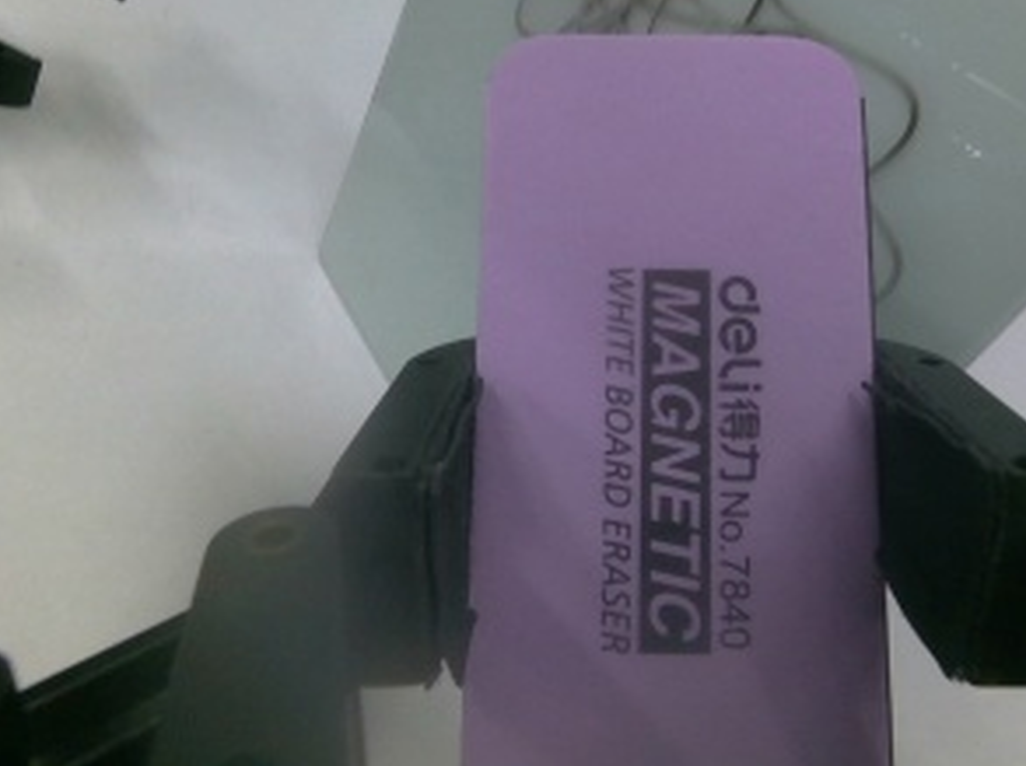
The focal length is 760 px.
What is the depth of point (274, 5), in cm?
44.4
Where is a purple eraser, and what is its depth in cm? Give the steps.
Pixel: (677, 652)
Edge pixels: (481, 402), (866, 402)
Span in the image = 866 − 481 = 385 px
Real span ≈ 4.4 cm
Distance = focal length × real span ÷ span in the image = 760 × 4.4 ÷ 385 = 8.7 cm
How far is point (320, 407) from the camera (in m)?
0.267
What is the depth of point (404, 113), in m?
0.262
